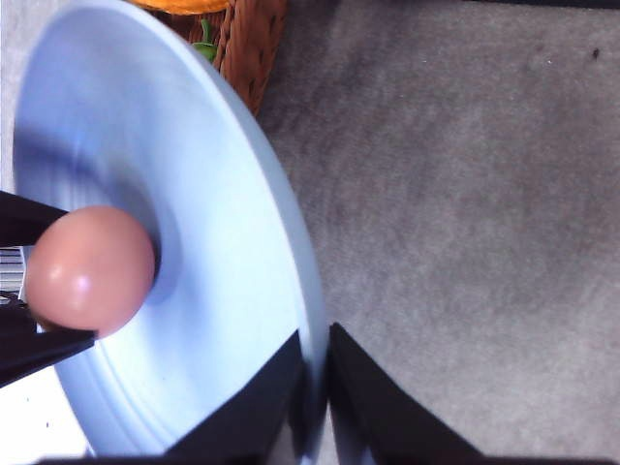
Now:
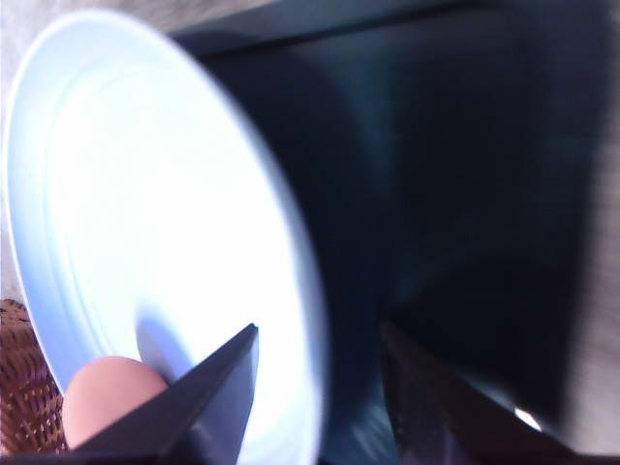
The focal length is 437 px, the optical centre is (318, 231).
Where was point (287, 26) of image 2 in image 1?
out of view
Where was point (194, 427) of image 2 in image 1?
on the gripper
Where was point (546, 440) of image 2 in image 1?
on the gripper
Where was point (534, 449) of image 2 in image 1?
on the gripper
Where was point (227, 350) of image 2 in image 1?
on the gripper
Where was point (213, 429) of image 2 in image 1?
on the gripper
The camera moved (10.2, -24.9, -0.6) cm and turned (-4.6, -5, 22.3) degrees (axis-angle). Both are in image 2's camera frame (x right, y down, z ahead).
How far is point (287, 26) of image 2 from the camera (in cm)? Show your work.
Same point in image 1: out of view, so can't triangulate
Estimated depth ≈ 11.8 cm
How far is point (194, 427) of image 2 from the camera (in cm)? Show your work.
Same point in image 1: it moves with the camera, so can't triangulate
Estimated depth ≈ 7.4 cm
